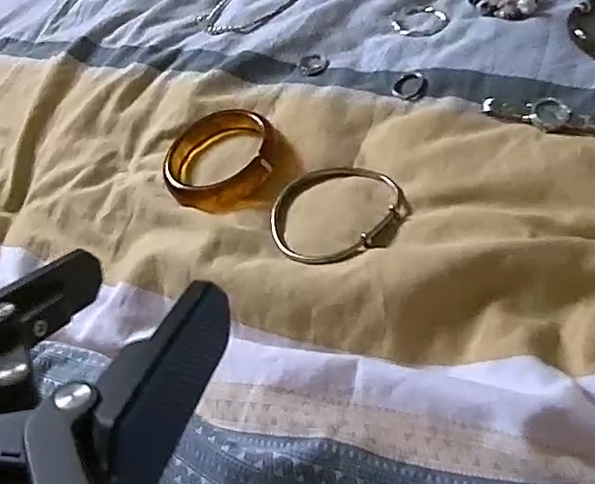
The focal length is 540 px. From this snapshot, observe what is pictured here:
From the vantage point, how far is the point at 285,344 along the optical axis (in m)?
0.237

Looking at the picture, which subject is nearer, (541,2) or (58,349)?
(58,349)

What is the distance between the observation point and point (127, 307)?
275mm

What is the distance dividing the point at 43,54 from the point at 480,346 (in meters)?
0.488

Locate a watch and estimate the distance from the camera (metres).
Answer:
(547,117), 0.275 metres

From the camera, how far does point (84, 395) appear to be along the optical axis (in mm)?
84

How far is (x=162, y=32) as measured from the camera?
1.418 feet

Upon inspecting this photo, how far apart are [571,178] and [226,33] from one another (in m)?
0.293

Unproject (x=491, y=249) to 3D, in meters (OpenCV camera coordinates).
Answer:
(0.085, 0.005, 0.225)

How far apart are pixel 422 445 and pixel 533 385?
0.047m

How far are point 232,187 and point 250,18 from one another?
0.190 metres

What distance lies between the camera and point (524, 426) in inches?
6.44

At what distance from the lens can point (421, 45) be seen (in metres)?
0.339

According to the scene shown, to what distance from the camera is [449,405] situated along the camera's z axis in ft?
0.603

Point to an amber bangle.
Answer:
[222,158]

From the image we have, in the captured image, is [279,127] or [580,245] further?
[279,127]

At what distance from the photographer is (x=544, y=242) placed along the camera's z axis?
22.1 cm

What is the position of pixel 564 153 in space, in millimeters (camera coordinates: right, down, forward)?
(138, -44, 252)

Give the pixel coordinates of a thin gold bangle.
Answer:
[335, 214]

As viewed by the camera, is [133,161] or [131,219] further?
[133,161]
